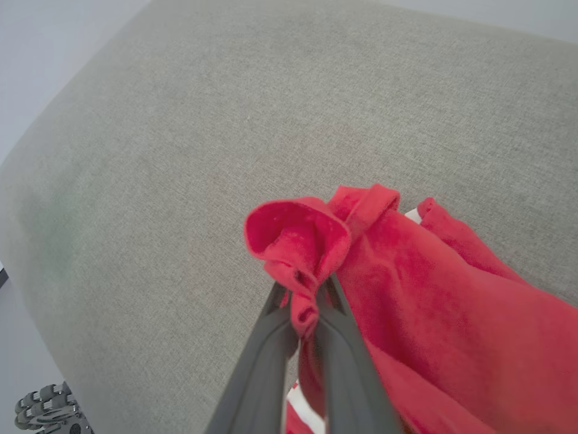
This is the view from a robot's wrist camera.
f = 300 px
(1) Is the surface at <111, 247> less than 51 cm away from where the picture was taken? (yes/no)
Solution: Yes.
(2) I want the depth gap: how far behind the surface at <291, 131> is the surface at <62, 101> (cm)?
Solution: ~23.9 cm.
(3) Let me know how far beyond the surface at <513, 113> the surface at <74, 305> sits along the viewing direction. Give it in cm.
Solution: ~9.2 cm.
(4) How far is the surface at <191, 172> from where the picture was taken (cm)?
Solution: ~28.3 cm.
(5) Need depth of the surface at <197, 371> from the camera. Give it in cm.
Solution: ~20.2 cm.
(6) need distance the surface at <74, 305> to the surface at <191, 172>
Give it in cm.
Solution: ~17.4 cm.
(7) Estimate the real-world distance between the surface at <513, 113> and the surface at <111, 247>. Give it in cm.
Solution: ~35.0 cm.
